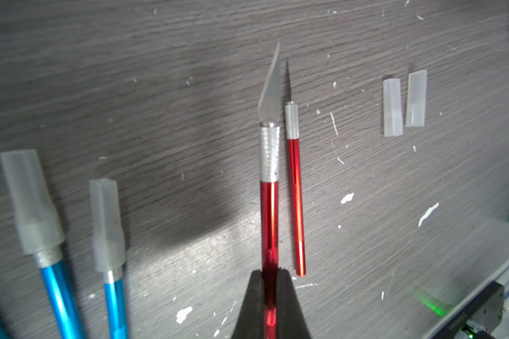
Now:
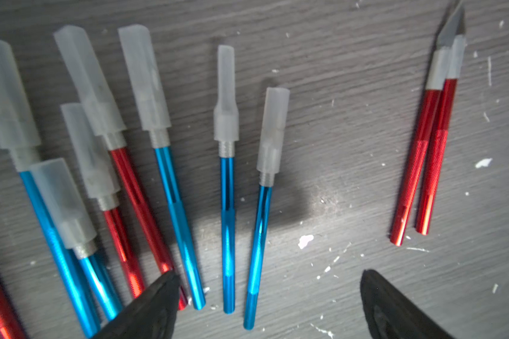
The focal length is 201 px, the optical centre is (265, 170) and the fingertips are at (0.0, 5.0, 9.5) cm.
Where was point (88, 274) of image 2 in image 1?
out of view
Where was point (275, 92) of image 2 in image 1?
[96, 186]
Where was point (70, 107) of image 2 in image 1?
out of view
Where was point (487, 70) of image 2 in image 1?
[331, 123]
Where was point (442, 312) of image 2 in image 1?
[342, 331]
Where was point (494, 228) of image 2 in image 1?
[369, 248]
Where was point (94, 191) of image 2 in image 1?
out of view
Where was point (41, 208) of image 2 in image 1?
out of view
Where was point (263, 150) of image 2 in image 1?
[96, 248]
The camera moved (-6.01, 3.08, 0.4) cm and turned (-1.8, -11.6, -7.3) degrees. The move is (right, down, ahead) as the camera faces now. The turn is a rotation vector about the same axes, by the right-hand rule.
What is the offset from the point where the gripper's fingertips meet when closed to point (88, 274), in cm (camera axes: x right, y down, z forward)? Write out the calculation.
Match in image 1: out of view, so can't triangulate
Depth ≈ 10.5 cm
Right of the camera ≈ -9.3 cm
Down from the camera ≈ 5.1 cm
From the fingertips = (right, down, depth) − fingertips = (-9.3, 5.1, 10.5) − (0.0, 5.0, 9.5) = (-9.3, 0.1, 1.0) cm
Between the fingers? no
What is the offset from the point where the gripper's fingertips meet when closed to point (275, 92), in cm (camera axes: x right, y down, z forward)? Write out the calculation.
Match in image 1: (96, 186)
Lens distortion: small
With the camera's turn undone = (96, 186) rotated by (1.8, 11.6, 7.3) degrees = (156, 162)
Shift in x = 156 − 275 = -119 px
Pixels from centre = 156 − 265 = -109 px
Depth = (focal length × move right − pixels from centre × move ahead) / shift = (201 × (-6.01) − (-109) × 0.4) / (-119) = (-1208.01 − (-43.6)) / (-119) = -1164.41 / (-119) = 9.8 cm
Right of the camera ≈ 0.5 cm
Down from the camera ≈ -3.6 cm
From the fingertips = (right, down, depth) − fingertips = (0.5, -3.6, 9.8) − (0.0, 5.0, 9.5) = (0.5, -8.6, 0.3) cm
Between the fingers? no
